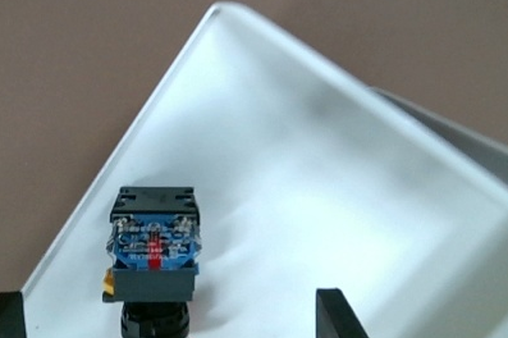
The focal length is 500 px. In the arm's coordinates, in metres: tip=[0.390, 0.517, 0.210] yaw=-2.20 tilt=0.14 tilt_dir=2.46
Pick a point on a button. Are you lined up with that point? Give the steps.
Button: pixel (155, 277)
Where the gripper would land: (174, 254)
Error right in the picture ≈ -0.008 m
Error up in the picture ≈ -0.009 m
Picture right, in the arm's axes = (cos(yaw), sin(yaw)) = (cos(-2.20), sin(-2.20)) = (-0.589, -0.808)
Picture up, in the arm's axes = (-sin(yaw), cos(yaw)) = (0.808, -0.589)
Move = error right * picture right + error up * picture up = -0.008 * (-0.589, -0.808) + (-0.009) * (0.808, -0.589) = (-0.003, 0.012) m
Goal = tip + move = (0.390, 0.517) + (-0.003, 0.012) = (0.387, 0.529) m
Distance to move = sqrt((-0.003)^2 + 0.012^2) = 0.012 m
Lined up (within 0.02 m)? 0.012 < 0.02, so yes
